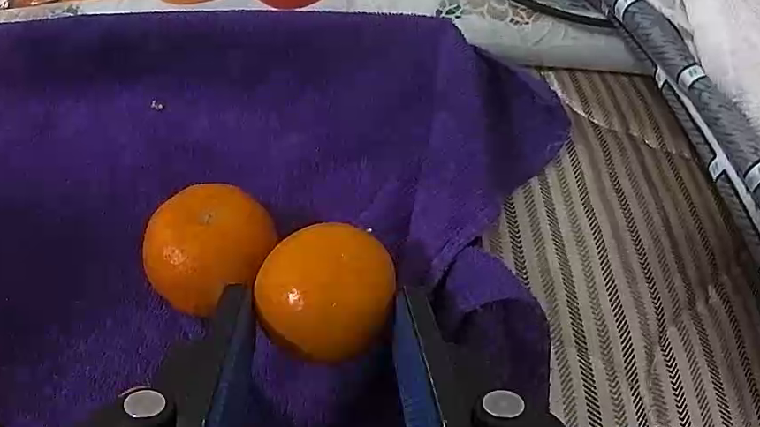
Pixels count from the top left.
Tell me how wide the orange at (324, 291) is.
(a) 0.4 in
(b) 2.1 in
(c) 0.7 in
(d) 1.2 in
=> (d)
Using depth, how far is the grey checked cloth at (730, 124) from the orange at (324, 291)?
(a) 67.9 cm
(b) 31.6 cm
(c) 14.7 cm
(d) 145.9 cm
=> (c)
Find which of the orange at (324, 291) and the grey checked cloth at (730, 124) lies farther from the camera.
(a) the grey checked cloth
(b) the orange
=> (a)
